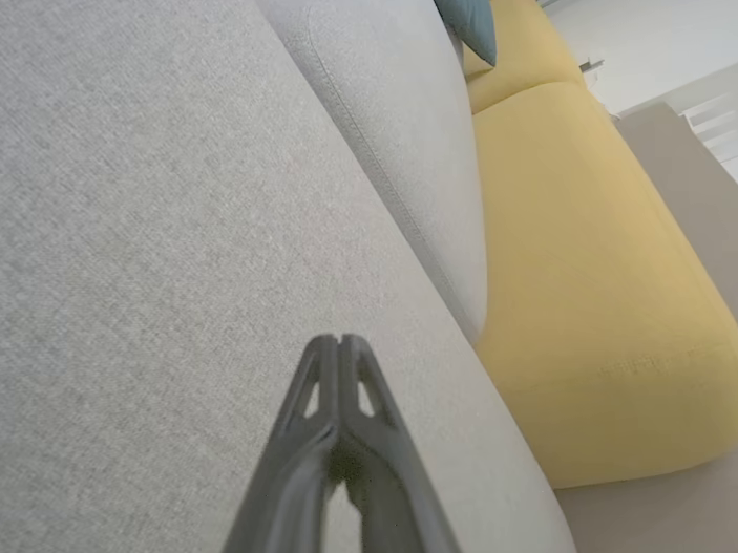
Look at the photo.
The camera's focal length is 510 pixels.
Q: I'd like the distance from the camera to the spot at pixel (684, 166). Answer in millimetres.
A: 1438
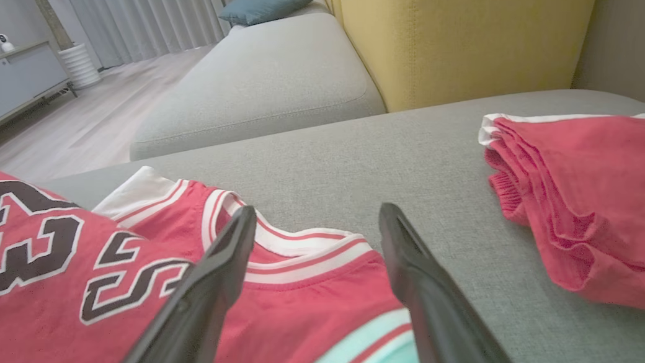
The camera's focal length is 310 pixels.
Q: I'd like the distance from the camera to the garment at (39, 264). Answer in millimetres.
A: 176
